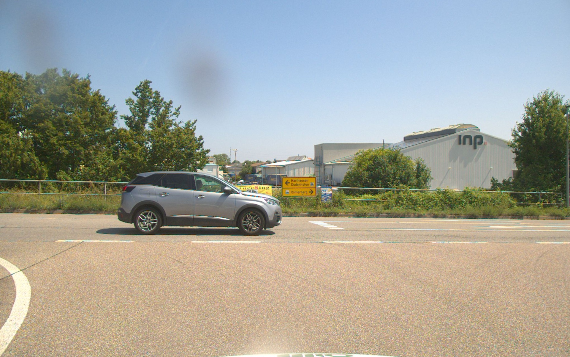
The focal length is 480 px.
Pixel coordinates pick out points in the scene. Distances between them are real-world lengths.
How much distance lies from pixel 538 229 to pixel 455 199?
978cm

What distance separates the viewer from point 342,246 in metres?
10.9

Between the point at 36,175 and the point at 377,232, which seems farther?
the point at 36,175

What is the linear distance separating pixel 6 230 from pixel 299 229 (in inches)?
316

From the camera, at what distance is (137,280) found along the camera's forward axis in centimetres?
690

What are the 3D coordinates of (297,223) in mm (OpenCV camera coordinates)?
(260, 1620, 16931)

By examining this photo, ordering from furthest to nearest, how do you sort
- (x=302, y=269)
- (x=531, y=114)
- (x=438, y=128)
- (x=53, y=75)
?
(x=438, y=128) > (x=531, y=114) > (x=53, y=75) > (x=302, y=269)

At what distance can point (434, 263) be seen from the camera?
8.84m

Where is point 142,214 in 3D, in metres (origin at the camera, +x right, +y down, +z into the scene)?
(-3.77, 0.95, 12.27)

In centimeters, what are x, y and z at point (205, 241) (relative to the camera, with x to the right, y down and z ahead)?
(-197, 148, 1123)

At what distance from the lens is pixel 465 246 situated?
1148 centimetres

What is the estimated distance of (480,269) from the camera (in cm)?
838

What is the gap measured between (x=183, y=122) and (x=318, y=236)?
687 inches

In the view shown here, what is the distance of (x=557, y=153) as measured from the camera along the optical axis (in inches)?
1178

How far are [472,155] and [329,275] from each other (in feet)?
196

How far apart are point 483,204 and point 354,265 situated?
2046 centimetres

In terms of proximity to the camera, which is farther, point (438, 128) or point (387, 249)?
point (438, 128)

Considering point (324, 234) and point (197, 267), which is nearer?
point (197, 267)

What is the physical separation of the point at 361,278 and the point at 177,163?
72.0ft

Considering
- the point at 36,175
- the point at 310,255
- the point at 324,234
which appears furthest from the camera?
the point at 36,175

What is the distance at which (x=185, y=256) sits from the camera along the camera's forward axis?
29.6 ft

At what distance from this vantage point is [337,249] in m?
10.4

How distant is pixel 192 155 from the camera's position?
2699 centimetres
